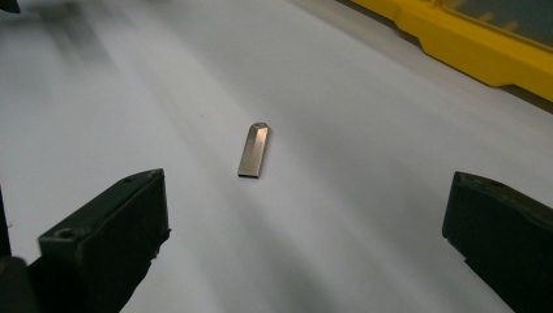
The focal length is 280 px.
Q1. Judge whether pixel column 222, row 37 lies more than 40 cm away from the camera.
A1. nope

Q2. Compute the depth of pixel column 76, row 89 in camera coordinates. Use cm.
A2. 23.4 cm from the camera.

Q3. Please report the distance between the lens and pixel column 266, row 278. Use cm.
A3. Estimated at 13.2 cm.

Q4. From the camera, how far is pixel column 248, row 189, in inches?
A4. Close to 6.3 in.

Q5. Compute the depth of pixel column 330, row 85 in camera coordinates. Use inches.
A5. About 7.7 in from the camera.

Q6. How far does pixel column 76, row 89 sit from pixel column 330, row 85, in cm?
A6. ~20.7 cm

